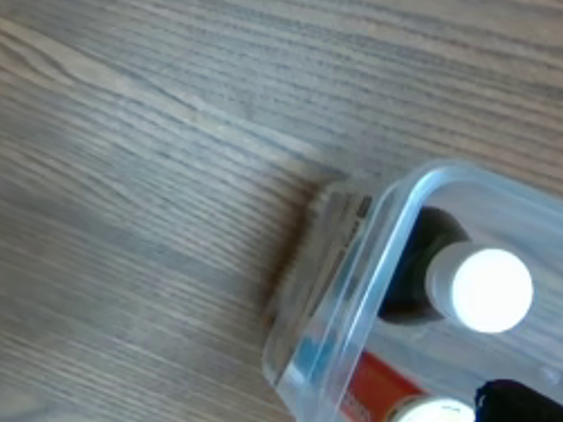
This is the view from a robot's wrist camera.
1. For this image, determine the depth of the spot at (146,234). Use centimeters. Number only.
35.1
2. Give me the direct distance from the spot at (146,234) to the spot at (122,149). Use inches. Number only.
1.7
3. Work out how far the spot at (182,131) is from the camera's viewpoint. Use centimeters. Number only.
35.1
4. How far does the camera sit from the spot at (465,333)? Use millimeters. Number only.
408
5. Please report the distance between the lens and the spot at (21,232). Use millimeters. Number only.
331
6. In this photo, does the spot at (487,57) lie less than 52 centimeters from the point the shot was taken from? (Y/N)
Y
